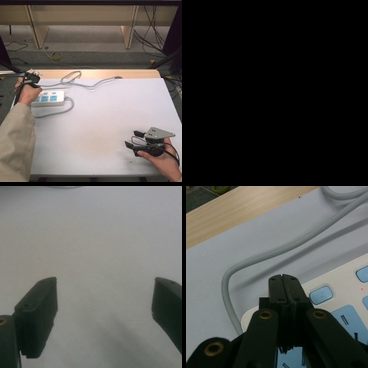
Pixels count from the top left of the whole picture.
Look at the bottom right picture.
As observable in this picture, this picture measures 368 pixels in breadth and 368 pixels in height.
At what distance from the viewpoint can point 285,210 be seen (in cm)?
21.2

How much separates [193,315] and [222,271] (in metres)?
0.063

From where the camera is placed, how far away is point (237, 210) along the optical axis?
0.259 metres

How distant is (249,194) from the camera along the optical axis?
26.6 centimetres

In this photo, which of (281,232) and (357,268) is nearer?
(357,268)

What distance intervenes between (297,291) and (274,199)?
206mm

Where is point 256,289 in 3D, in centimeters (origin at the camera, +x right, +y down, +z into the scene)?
(-2.3, 1.4, 18.4)

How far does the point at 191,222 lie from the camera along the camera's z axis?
27.3cm

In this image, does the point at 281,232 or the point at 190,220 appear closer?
the point at 281,232

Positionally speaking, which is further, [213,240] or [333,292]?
[213,240]

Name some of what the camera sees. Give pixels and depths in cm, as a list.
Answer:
- small blue switch (321, 295): 13.8 cm

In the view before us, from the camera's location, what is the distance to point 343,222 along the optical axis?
189 mm

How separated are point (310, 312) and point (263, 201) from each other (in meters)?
0.226

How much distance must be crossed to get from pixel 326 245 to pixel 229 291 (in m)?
0.122

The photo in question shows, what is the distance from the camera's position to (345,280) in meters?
0.138

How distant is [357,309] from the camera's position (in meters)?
0.129

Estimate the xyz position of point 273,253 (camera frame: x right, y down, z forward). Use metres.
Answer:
(-0.004, -0.024, 0.165)

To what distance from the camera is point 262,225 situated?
0.694 ft
